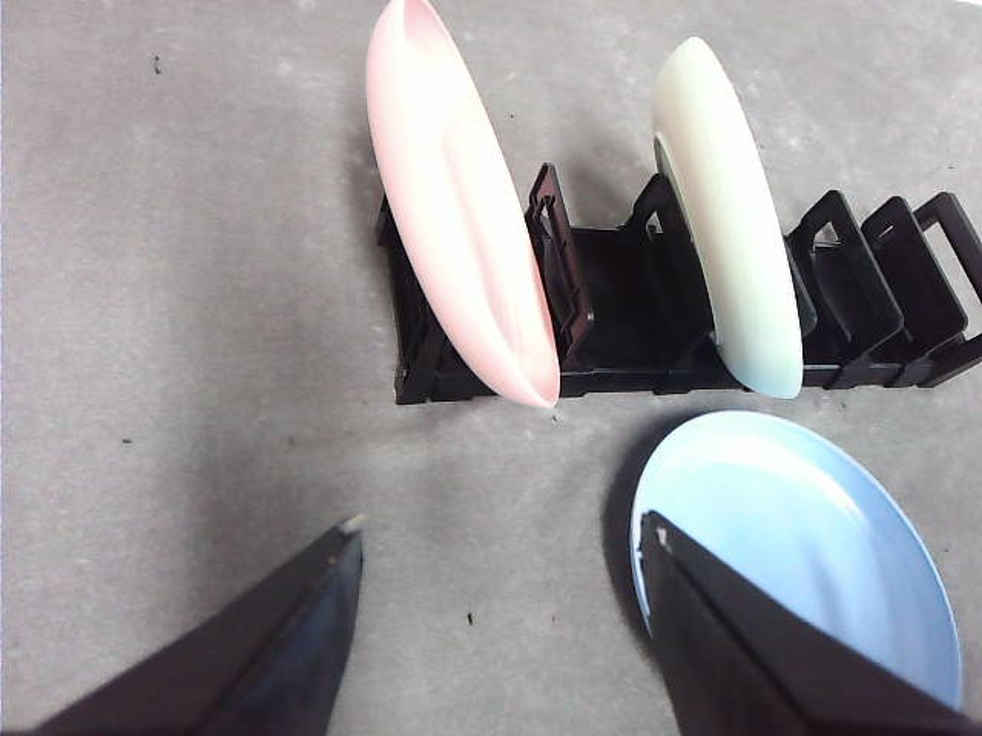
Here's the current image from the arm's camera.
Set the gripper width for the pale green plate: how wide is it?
About 4.0 centimeters.
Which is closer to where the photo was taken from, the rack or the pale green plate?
It looks like the pale green plate is nearer.
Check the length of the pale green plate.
I'd put the pale green plate at 17.5 centimeters.
